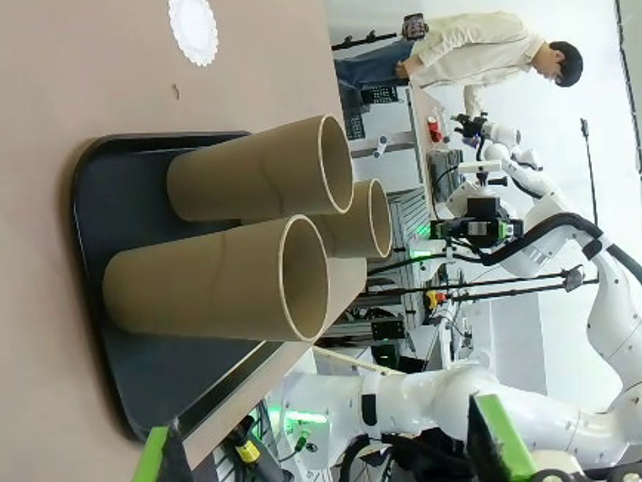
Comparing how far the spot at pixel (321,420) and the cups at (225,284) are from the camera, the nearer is the cups at (225,284).
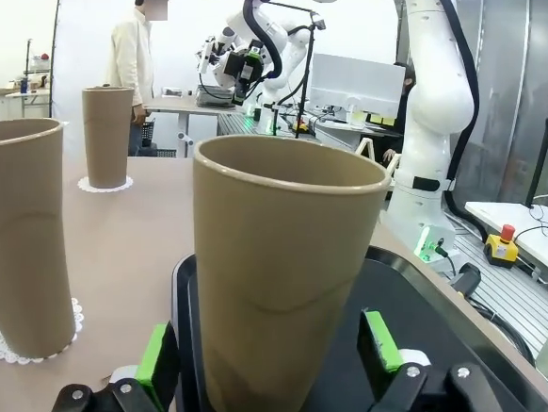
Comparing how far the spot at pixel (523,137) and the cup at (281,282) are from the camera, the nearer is the cup at (281,282).
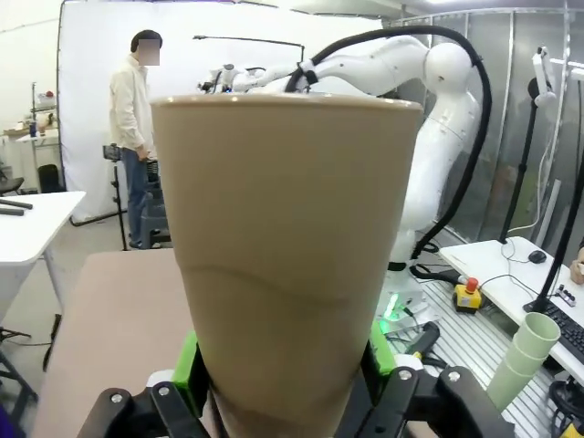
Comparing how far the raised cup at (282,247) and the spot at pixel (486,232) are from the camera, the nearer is the raised cup at (282,247).
